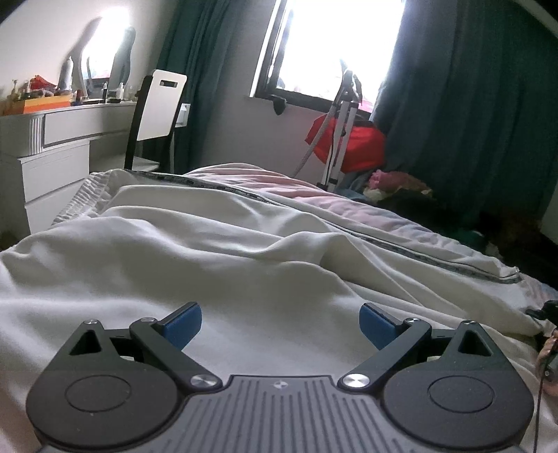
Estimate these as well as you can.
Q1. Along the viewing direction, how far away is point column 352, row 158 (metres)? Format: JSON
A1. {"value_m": 1.25}

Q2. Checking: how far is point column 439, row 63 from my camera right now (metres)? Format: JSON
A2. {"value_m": 1.09}

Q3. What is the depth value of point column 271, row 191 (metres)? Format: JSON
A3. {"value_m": 0.54}

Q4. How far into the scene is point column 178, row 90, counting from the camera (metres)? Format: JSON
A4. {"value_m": 1.12}

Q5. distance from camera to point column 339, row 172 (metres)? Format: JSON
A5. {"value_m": 1.30}

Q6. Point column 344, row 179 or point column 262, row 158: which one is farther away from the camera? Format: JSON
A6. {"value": "point column 262, row 158"}

